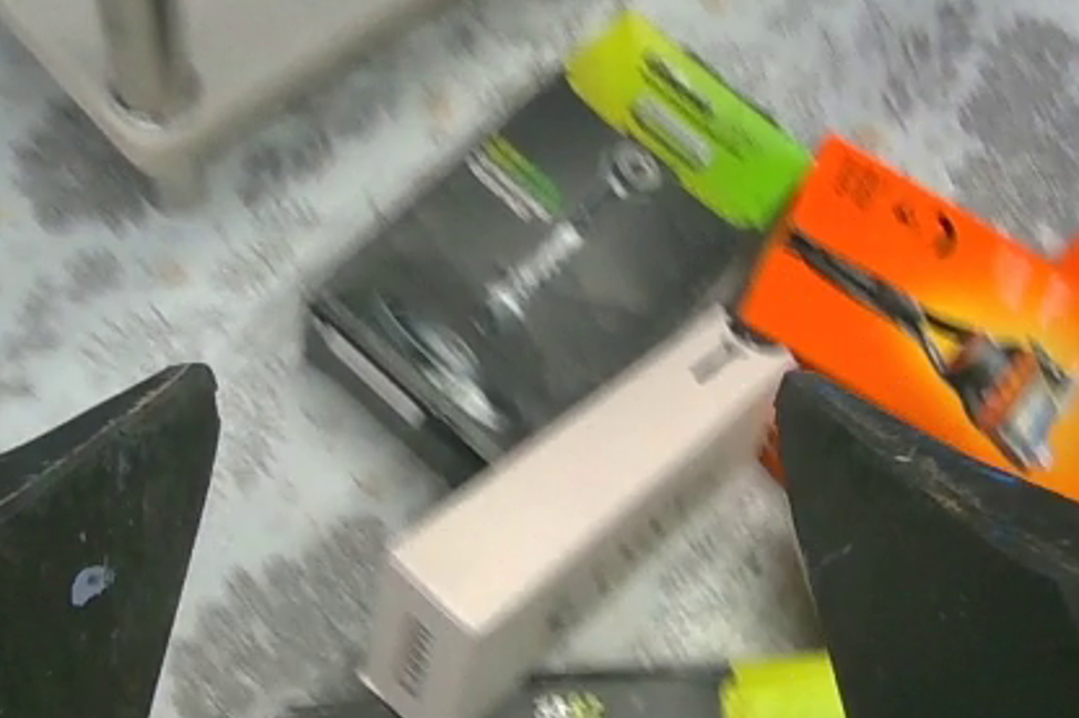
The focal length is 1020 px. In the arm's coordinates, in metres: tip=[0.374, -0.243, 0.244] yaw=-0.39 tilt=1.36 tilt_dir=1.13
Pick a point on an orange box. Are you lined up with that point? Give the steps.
Orange box: pixel (896, 296)
Going straight down, the gripper lands at: (399, 558)
Offset right in the picture ≈ 0.186 m
Offset up in the picture ≈ 0.114 m
Picture right, in the arm's axes = (cos(yaw), sin(yaw)) = (cos(-0.39), sin(-0.39)) = (0.925, -0.380)
Picture up, in the arm's axes = (-sin(yaw), cos(yaw)) = (0.380, 0.925)
Move = offset right * picture right + offset up * picture up = 0.186 * (0.925, -0.380) + 0.114 * (0.380, 0.925) = (0.215, 0.035) m
New position = tip + move = (0.374, -0.243) + (0.215, 0.035) = (0.589, -0.208) m
Length of the move = sqrt(0.215^2 + 0.035^2) = 0.218 m
Lined up (within 0.02 m)? 0.218 >= 0.02, so no
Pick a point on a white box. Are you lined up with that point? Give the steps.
White box: pixel (486, 581)
Going straight down, the gripper lands at: (399, 558)
Offset right in the picture ≈ 0.022 m
Offset up in the picture ≈ -0.005 m
Picture right, in the arm's axes = (cos(yaw), sin(yaw)) = (cos(-0.39), sin(-0.39)) = (0.925, -0.380)
Picture up, in the arm's axes = (-sin(yaw), cos(yaw)) = (0.380, 0.925)
Move = offset right * picture right + offset up * picture up = 0.022 * (0.925, -0.380) + (-0.005) * (0.380, 0.925) = (0.018, -0.013) m
New position = tip + move = (0.374, -0.243) + (0.018, -0.013) = (0.392, -0.256) m
Length of the move = sqrt(0.018^2 + (-0.013)^2) = 0.022 m
Lined up (within 0.02 m)? 0.022 >= 0.02, so no
